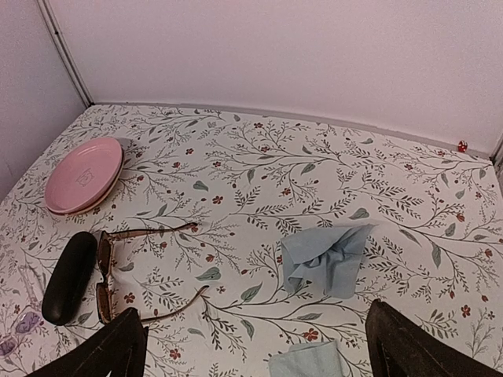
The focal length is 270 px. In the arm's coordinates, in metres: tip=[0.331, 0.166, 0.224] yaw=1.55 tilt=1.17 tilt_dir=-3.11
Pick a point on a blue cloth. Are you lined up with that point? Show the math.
Blue cloth: at (322, 255)
Where the gripper would land, going straight down: (280, 363)
Error right in the picture ≈ 0.059 m
Error up in the picture ≈ 0.123 m
Picture right, in the arm's axes = (cos(yaw), sin(yaw)) = (cos(1.55), sin(1.55)) = (0.021, 1.000)
Picture up, in the arm's axes = (-sin(yaw), cos(yaw)) = (-1.000, 0.021)
Move = error right · picture right + error up · picture up = 0.059 · (0.021, 1.000) + 0.123 · (-1.000, 0.021) = (-0.122, 0.062) m
Goal = tip + move = (0.331, 0.166) + (-0.122, 0.062) = (0.209, 0.228) m
Distance to move = √((-0.122)² + 0.062²) = 0.137 m
Lined up (within 0.02 m)? 0.137 ≥ 0.02, so no
